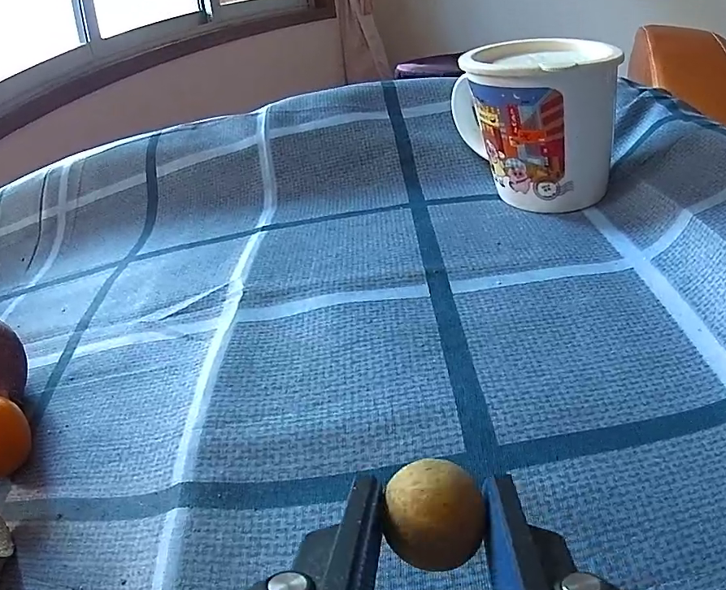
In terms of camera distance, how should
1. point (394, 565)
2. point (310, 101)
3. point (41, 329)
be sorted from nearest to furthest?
point (394, 565)
point (41, 329)
point (310, 101)

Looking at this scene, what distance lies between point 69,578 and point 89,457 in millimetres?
57

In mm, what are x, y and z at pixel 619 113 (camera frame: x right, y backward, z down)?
(185, -322, -143)

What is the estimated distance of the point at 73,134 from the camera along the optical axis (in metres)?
1.237

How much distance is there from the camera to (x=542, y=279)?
0.232m

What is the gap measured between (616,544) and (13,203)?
0.562m

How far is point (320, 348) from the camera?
213 mm

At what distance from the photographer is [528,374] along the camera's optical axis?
18.0 centimetres

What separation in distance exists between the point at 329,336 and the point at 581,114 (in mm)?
181

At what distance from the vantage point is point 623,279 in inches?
8.66

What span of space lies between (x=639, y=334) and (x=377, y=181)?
0.224 m

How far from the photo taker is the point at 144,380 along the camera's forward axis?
0.217 m

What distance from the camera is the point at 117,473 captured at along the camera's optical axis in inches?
6.77

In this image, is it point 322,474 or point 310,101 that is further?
point 310,101

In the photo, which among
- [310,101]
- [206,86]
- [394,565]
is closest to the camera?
[394,565]

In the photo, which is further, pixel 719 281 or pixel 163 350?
pixel 163 350

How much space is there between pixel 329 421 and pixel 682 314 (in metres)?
0.158

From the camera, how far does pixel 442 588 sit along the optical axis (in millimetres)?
118

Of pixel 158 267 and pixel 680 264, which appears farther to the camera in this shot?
pixel 158 267

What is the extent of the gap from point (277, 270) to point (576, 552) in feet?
0.685

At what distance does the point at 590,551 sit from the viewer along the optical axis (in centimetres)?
11.6

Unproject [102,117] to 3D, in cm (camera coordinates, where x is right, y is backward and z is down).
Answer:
(-80.1, -131.1, -55.8)

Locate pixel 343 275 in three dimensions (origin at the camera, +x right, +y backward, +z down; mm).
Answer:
(-10, -260, -10)
